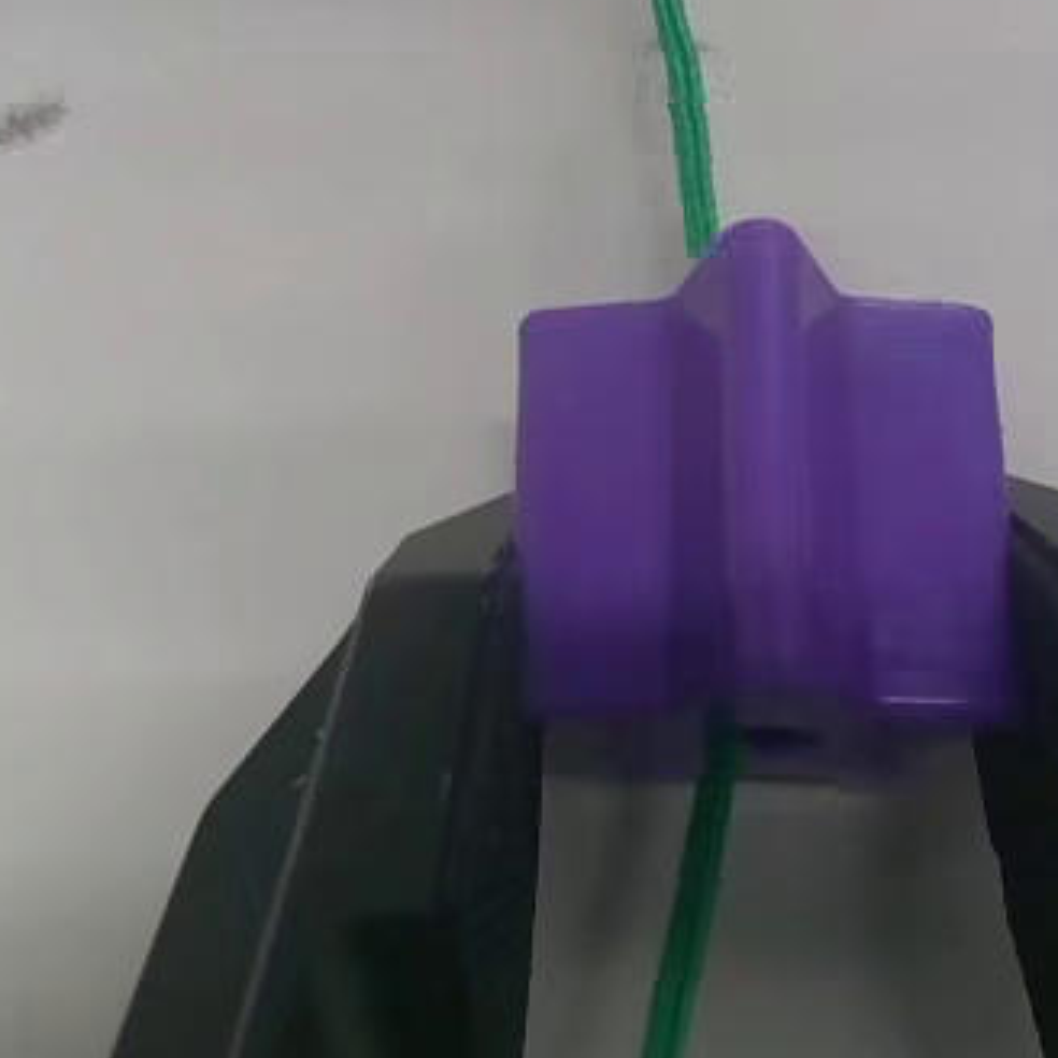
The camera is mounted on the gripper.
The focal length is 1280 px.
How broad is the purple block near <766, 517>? 3.0 centimeters or so.
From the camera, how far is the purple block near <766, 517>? I'd estimate 7.4 centimeters.
